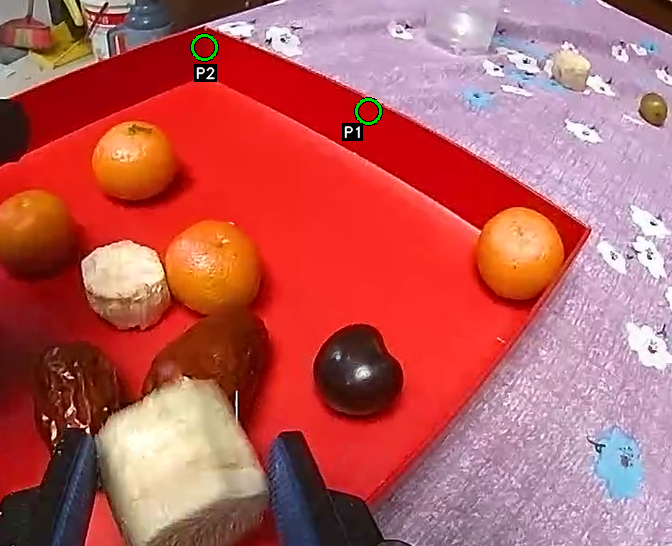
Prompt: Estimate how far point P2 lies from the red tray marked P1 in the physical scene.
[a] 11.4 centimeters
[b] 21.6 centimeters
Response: [a]

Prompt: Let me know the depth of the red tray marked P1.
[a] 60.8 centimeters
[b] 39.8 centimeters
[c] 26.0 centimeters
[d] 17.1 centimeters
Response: [c]

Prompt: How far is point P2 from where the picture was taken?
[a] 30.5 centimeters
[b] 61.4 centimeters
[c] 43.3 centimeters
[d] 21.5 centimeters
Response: [a]

